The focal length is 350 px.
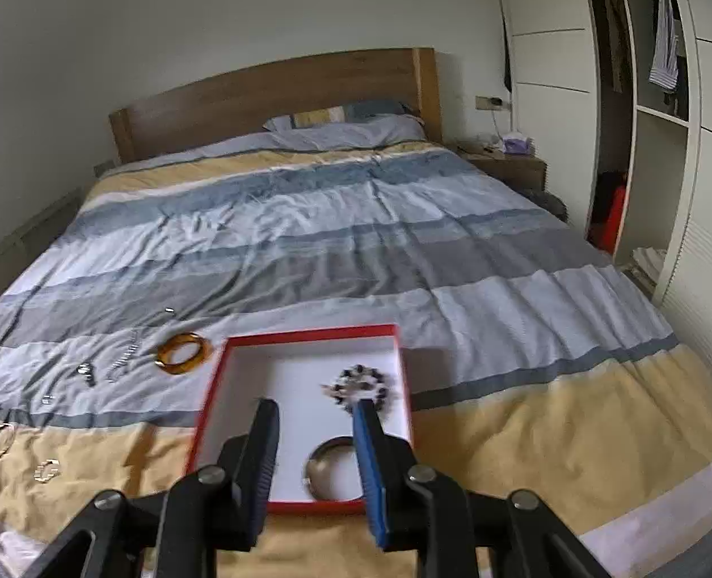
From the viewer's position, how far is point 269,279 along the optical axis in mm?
579

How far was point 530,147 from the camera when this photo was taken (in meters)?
1.652

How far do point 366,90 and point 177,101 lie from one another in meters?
1.031

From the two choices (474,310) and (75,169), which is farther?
(75,169)

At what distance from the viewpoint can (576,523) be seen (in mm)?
205

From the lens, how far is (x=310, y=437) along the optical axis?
1.065 ft

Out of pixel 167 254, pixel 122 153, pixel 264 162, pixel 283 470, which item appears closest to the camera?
pixel 283 470

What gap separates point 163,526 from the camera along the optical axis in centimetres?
5.1

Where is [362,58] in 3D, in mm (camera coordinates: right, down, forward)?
(68, -1215, 1544)

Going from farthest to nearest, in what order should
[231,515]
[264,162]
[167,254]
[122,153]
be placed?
[122,153]
[264,162]
[167,254]
[231,515]

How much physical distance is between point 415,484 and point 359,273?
0.494 metres

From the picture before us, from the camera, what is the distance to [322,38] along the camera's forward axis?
149.8 cm

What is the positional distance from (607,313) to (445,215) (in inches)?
16.36

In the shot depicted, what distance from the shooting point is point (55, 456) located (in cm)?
27.8

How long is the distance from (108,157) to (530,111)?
98.70 inches

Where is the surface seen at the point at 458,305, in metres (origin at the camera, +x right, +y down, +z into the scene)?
(0.142, 0.021, 0.471)

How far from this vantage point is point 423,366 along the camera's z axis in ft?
1.271

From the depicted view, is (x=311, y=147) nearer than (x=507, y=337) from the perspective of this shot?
No

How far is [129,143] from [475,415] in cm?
216.1

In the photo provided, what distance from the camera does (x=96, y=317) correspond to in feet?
1.751

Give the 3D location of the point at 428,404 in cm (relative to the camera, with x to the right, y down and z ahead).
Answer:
(7.8, 11.9, 34.3)

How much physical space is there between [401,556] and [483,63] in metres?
2.189
